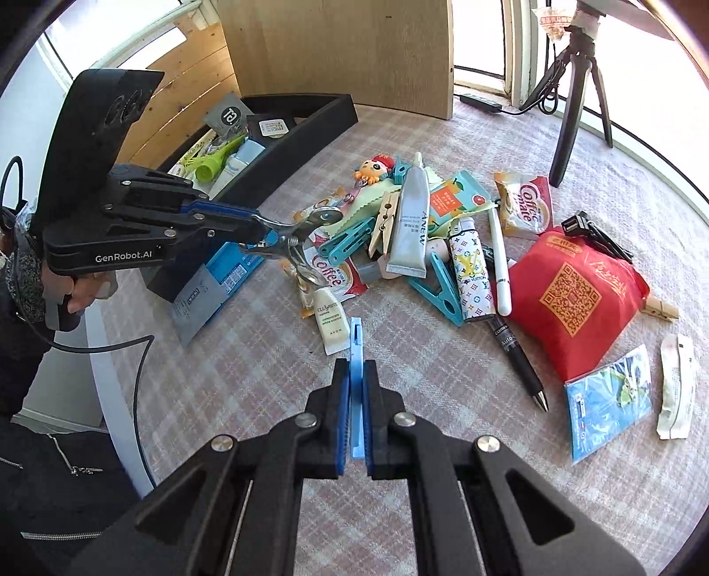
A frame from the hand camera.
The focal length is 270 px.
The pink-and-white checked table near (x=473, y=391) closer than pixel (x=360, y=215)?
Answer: Yes.
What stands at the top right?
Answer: A black tripod
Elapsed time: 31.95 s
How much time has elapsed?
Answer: The elapsed time is 31.95 seconds.
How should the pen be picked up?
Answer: Grip it gently around the middle of its barrel, away from the pointed tip.
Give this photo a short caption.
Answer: Grippers sorting a cluttered table
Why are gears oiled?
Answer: Oil reduces friction and wear between the gear teeth.
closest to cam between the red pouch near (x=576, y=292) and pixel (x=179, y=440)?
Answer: The red pouch near (x=576, y=292).
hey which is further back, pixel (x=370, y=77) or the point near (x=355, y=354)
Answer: Pixel (x=370, y=77).
